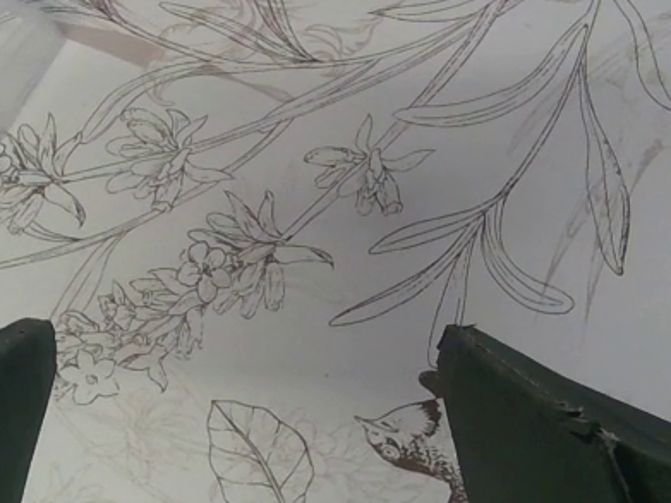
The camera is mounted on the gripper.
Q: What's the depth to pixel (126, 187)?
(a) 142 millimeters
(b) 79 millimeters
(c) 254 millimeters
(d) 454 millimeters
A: c
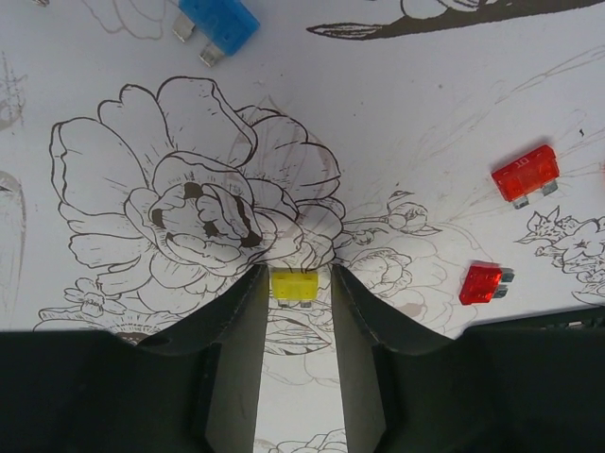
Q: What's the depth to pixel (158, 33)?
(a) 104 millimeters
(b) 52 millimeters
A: a
